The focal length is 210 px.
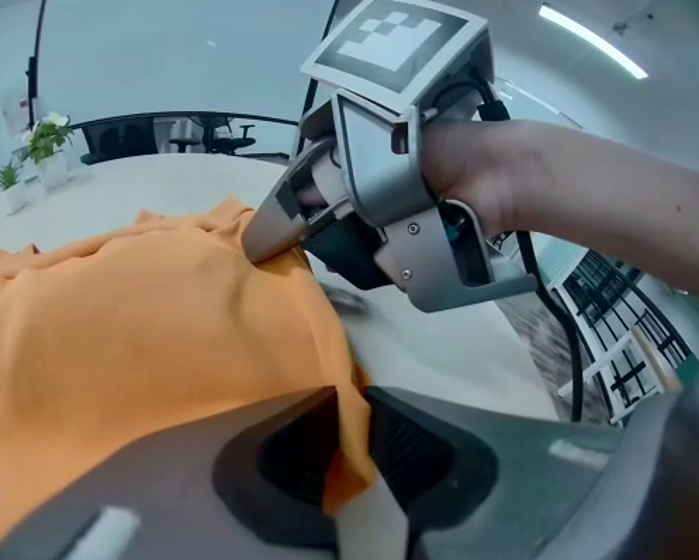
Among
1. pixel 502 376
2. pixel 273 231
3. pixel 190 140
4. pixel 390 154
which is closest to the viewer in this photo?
pixel 390 154

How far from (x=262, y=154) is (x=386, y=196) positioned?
171.71 inches

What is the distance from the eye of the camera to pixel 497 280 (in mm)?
89

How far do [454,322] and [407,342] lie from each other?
73 mm

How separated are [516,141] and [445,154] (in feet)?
0.124

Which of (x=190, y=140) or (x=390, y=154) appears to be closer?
(x=390, y=154)

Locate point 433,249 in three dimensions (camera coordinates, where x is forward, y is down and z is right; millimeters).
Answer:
(93, -14, 38)

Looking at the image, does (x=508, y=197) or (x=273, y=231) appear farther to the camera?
(x=273, y=231)

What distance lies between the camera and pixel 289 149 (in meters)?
3.699

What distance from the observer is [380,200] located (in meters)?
0.083

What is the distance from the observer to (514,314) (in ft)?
7.101

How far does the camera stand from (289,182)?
0.108 meters

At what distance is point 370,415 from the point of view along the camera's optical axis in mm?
93

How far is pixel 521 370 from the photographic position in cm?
18.2

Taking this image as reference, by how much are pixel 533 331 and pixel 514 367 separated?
2.793 metres

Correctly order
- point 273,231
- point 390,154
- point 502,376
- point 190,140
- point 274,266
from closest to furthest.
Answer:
1. point 390,154
2. point 273,231
3. point 274,266
4. point 502,376
5. point 190,140

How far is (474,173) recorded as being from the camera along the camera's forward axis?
0.282ft

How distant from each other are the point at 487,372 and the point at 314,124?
0.232 meters

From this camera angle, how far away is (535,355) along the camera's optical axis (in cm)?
171.2

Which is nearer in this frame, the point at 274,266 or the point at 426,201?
the point at 426,201

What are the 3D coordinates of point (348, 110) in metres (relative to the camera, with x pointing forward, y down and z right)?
(0.076, -0.071, 0.000)

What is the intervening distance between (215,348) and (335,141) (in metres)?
0.127

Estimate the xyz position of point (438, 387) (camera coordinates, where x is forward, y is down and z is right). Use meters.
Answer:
(0.147, 0.083, 0.068)
